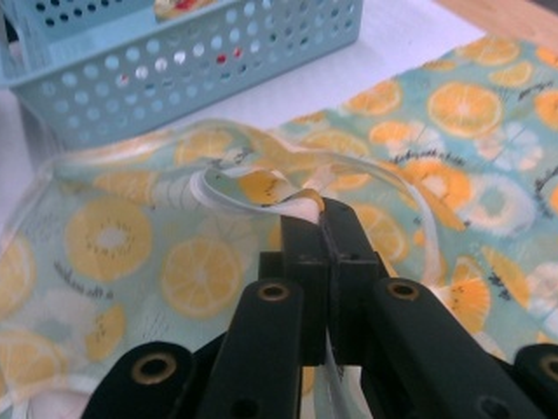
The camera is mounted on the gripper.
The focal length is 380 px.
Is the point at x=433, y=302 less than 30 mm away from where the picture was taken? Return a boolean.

false

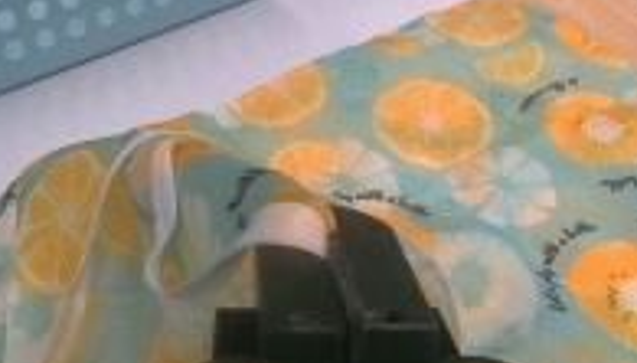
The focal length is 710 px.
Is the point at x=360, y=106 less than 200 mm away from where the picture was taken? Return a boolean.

false

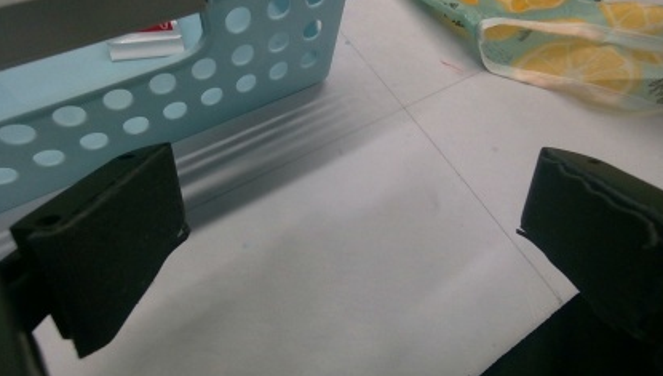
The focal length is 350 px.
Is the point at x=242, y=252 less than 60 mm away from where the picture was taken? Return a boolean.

false

